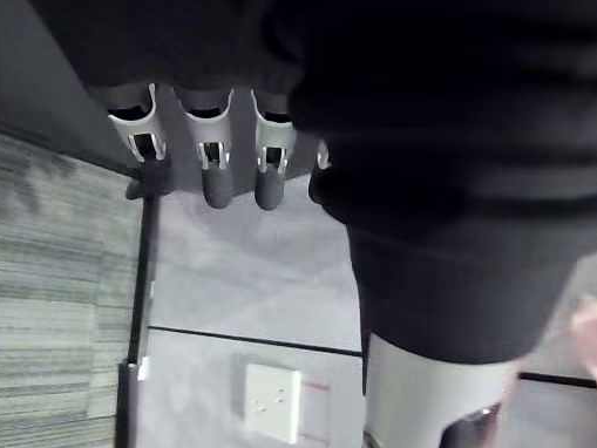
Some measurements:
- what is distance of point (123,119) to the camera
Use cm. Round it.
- About 12 cm.
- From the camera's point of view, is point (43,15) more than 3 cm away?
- Yes.
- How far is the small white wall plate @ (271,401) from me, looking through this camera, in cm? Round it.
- Close to 43 cm.
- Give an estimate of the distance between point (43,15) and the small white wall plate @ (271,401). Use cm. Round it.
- Looks like 45 cm.
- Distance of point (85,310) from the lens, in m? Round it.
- Roughly 0.62 m from the viewpoint.
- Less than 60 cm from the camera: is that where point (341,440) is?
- Yes.
